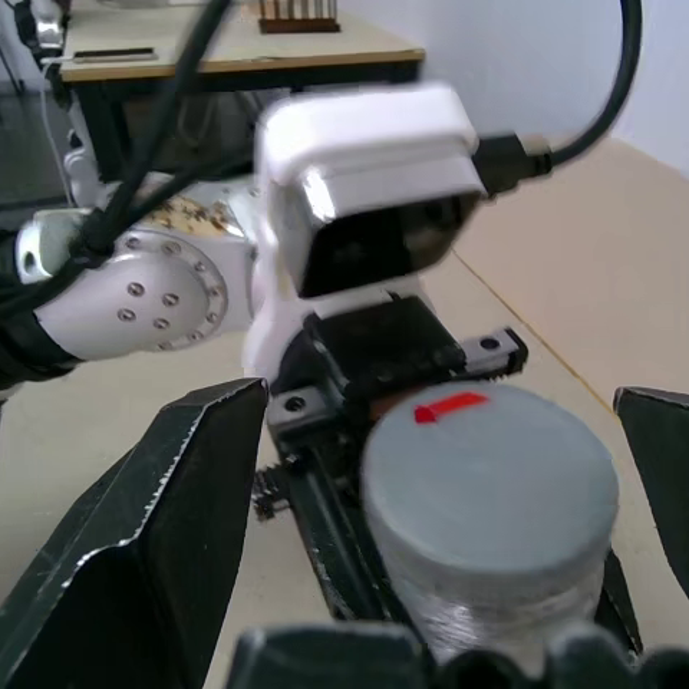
Query: In the real world, how wide is the lid? Answer in millimeters. Leave out the unit.
Result: 44
